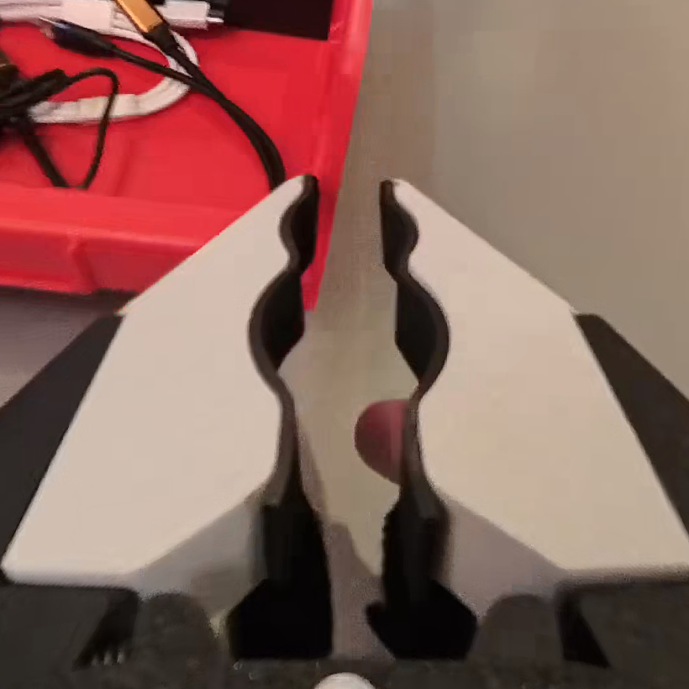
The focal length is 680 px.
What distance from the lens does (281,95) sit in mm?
264

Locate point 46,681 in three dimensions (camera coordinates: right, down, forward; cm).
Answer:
(-2.4, 2.6, 6.0)

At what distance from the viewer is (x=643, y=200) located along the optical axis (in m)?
0.25

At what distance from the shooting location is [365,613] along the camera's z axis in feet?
0.60

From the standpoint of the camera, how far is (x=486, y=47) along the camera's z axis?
29.1 centimetres

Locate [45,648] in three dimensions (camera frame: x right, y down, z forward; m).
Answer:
(-0.025, 0.025, 0.062)

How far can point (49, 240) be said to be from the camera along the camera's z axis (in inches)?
6.69

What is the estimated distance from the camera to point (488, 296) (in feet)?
0.32

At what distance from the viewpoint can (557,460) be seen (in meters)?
0.08

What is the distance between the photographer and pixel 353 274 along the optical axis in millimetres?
229

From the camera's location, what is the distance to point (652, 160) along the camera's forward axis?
263mm
